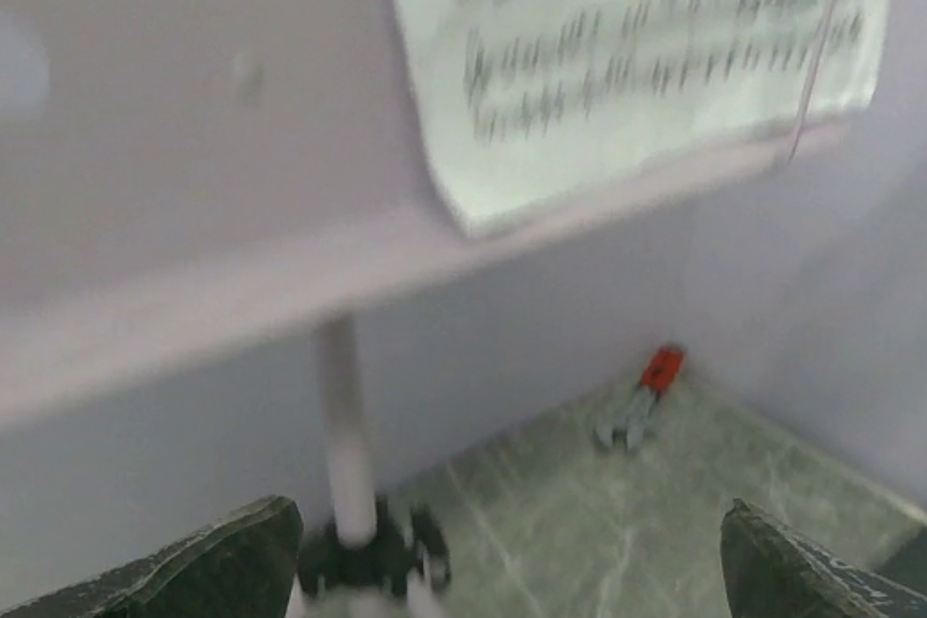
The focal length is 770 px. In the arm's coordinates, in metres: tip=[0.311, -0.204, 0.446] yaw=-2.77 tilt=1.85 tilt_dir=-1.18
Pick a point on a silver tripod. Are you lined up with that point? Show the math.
Silver tripod: at (349, 456)
Where the gripper would land if it went straight down: below the image
Offset right in the image ≈ -0.074 m
Offset up in the image ≈ 0.157 m
Image right, in the arm's axes = (cos(yaw), sin(yaw)) = (cos(-2.77), sin(-2.77)) = (-0.932, -0.363)
Image up, in the arm's axes = (-sin(yaw), cos(yaw)) = (0.363, -0.932)
Move = offset right · image right + offset up · image up = -0.074 · (-0.932, -0.363) + 0.157 · (0.363, -0.932) = (0.126, -0.119) m
Target = tip + move = (0.311, -0.204) + (0.126, -0.119) = (0.437, -0.323) m
Distance to move = √(0.126² + (-0.119)²) = 0.173 m
Lined up (within 0.02 m)? 0.173 ≥ 0.02, so no
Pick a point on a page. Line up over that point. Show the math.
Page: at (576, 81)
Where the gripper would land if it went straight down: below the image
Offset right in the image ≈ 0.014 m
Offset up in the image ≈ 0.157 m
Image right, in the arm's axes = (cos(yaw), sin(yaw)) = (cos(-2.77), sin(-2.77)) = (-0.932, -0.363)
Image up, in the arm's axes = (-sin(yaw), cos(yaw)) = (0.363, -0.932)
Move = offset right · image right + offset up · image up = 0.014 · (-0.932, -0.363) + 0.157 · (0.363, -0.932) = (0.044, -0.151) m
Target = tip + move = (0.311, -0.204) + (0.044, -0.151) = (0.355, -0.355) m
Distance to move = √(0.044² + (-0.151)²) = 0.157 m
Lined up before the move (within 0.02 m)? 0.157 ≥ 0.02, so no
